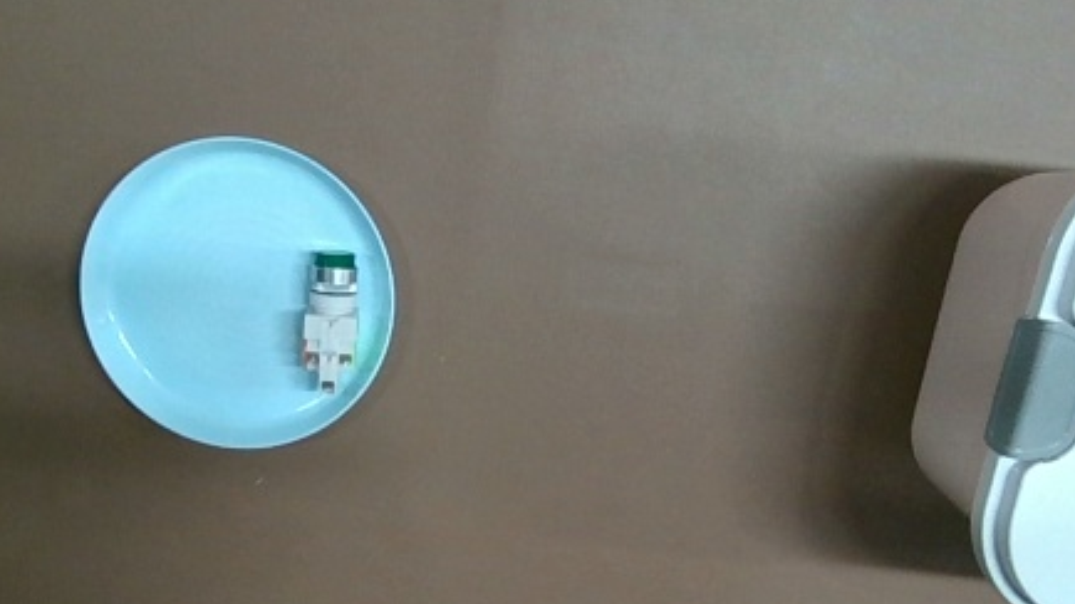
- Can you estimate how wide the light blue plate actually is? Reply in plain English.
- That'd be about 0.186 m.
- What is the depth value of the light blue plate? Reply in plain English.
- Maybe 0.570 m.
